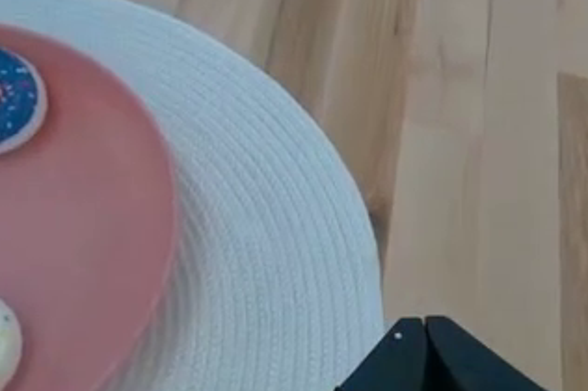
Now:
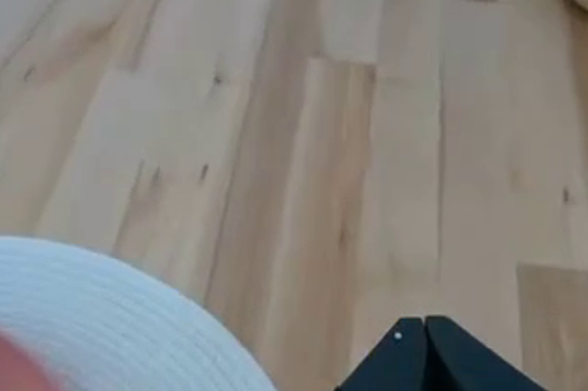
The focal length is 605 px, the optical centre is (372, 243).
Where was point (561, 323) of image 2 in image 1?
out of view
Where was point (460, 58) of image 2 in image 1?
out of view
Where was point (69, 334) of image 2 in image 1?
[138, 78]
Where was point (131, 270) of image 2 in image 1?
[195, 31]
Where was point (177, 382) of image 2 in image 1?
[243, 131]
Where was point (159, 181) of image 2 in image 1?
out of view
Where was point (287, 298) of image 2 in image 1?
[345, 74]
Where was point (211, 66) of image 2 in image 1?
out of view
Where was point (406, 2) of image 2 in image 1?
out of view
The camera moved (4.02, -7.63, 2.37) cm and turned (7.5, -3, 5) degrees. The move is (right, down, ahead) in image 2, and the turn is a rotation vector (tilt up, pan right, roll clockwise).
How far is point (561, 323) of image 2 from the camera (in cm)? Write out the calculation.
Same point in image 1: out of view, so can't triangulate
Depth by eye ≈ 31.8 cm
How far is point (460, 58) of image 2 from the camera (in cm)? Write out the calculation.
Same point in image 1: out of view, so can't triangulate
Depth by eye ≈ 42.0 cm
